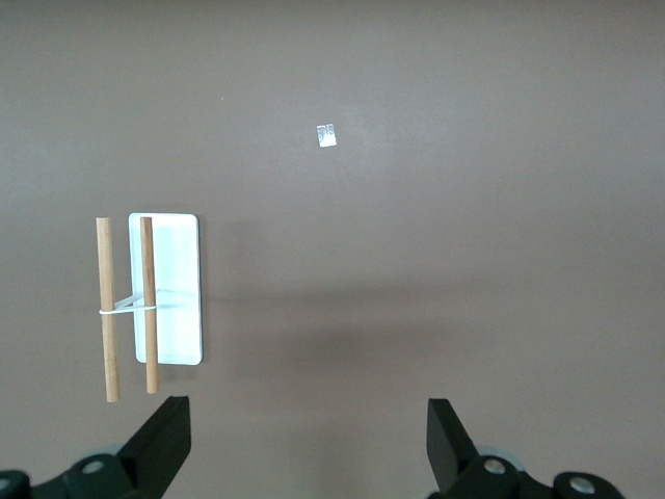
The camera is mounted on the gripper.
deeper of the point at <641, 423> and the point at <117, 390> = point at <641, 423>
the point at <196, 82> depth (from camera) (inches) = 23.0
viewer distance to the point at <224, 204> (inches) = 23.9
